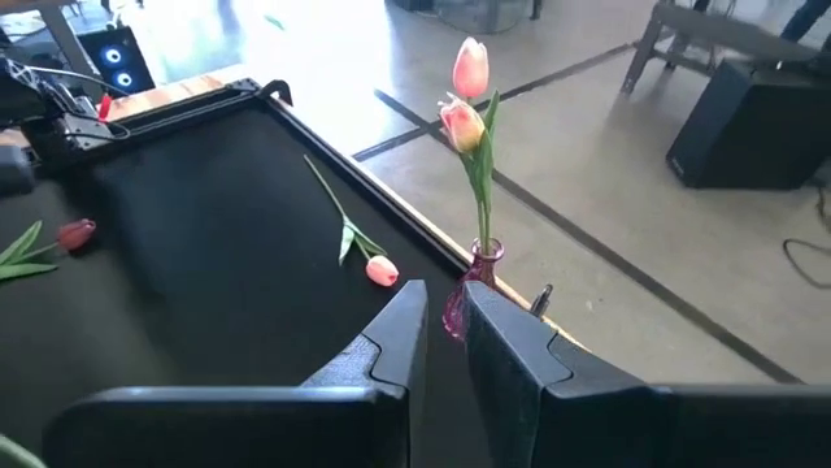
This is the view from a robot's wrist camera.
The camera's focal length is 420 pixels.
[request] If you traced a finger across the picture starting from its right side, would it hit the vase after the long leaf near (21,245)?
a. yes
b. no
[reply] b.
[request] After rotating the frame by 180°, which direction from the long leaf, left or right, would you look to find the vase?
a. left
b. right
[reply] a.
